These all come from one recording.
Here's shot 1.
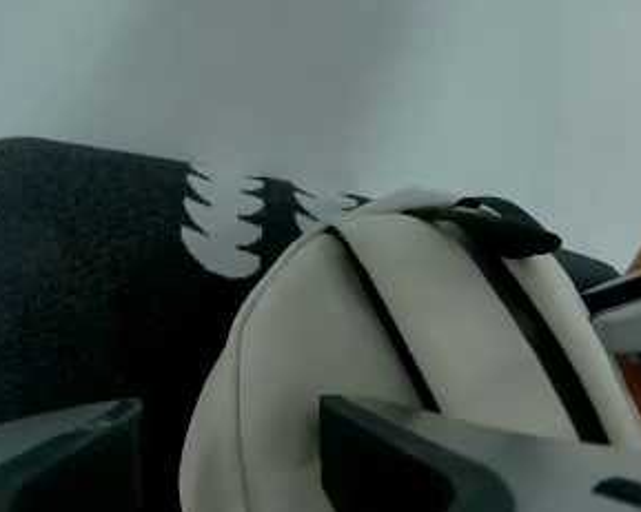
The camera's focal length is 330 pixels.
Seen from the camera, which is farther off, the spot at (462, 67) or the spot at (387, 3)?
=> spot at (462, 67)
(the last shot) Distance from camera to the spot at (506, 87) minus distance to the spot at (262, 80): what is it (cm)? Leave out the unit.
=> 8.8
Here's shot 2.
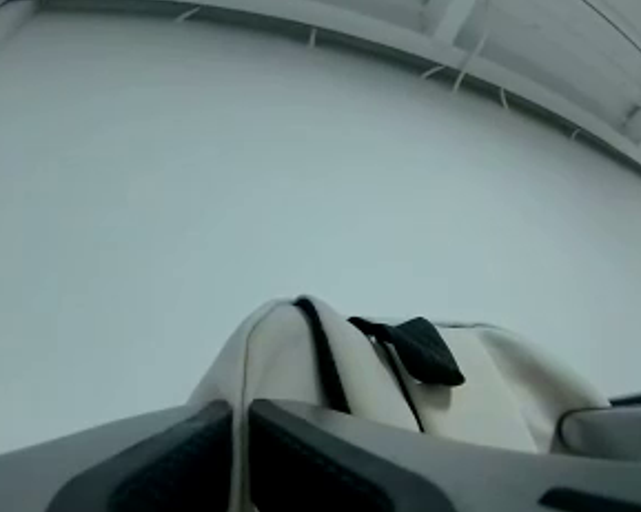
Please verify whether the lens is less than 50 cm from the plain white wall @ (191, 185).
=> no
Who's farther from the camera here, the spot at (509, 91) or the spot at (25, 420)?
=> spot at (509, 91)
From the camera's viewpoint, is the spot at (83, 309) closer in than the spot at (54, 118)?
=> yes
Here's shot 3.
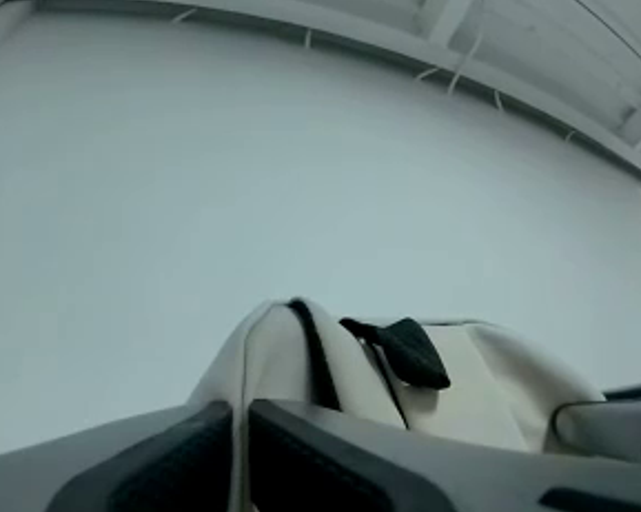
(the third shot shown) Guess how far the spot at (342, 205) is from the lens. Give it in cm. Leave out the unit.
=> 90.2
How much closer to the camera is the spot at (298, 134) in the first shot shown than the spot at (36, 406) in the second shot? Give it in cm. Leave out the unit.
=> 16.2
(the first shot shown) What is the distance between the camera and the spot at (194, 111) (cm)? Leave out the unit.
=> 19.7
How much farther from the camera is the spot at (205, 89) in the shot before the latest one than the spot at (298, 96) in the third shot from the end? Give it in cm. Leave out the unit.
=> 71.5
